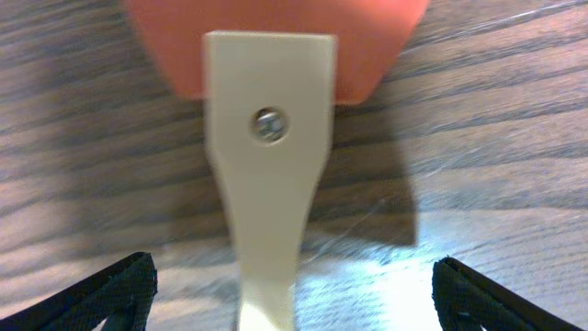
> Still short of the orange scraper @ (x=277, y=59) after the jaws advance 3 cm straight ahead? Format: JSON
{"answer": false}
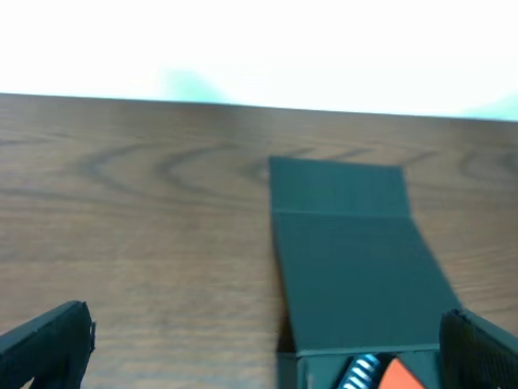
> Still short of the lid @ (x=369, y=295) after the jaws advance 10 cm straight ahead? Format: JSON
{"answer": true}
